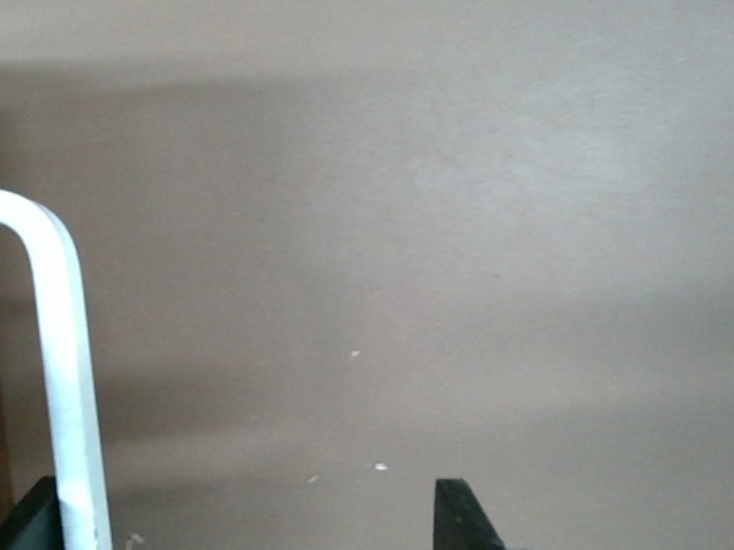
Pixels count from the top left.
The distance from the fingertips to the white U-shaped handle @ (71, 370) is 66 mm.
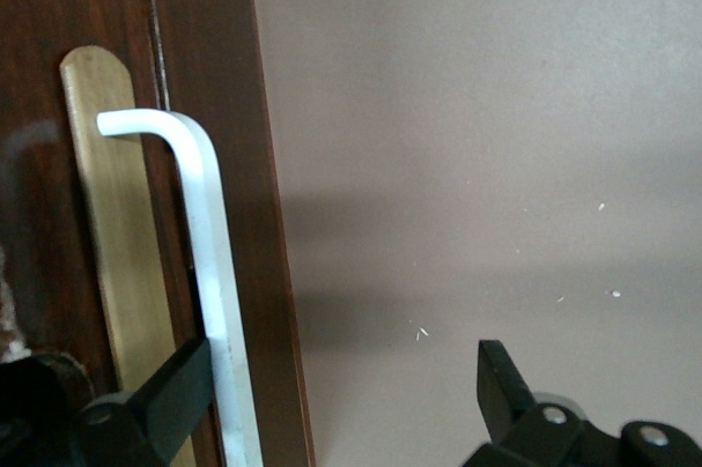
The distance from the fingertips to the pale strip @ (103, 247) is 90 mm.
